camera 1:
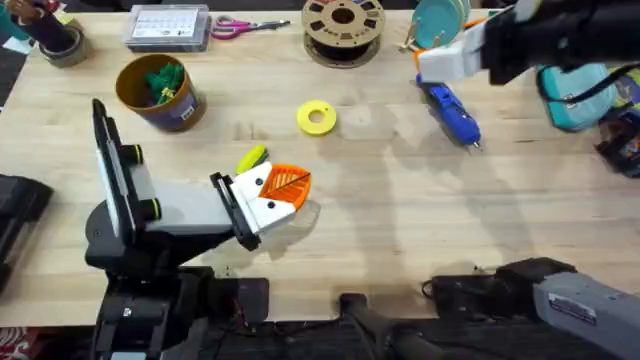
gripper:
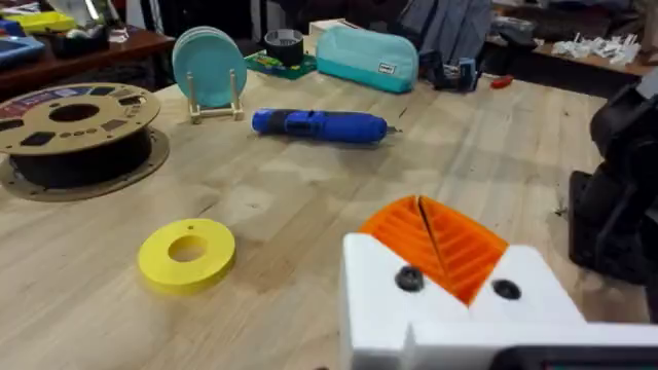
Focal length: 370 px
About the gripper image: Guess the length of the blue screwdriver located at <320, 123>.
Physically, the blue screwdriver located at <320, 123> is about 208mm in length.
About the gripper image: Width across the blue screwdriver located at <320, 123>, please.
The blue screwdriver located at <320, 123> is roughly 43mm across.
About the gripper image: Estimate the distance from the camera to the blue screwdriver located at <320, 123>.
In camera coordinates, the blue screwdriver located at <320, 123> has a depth of 556mm.
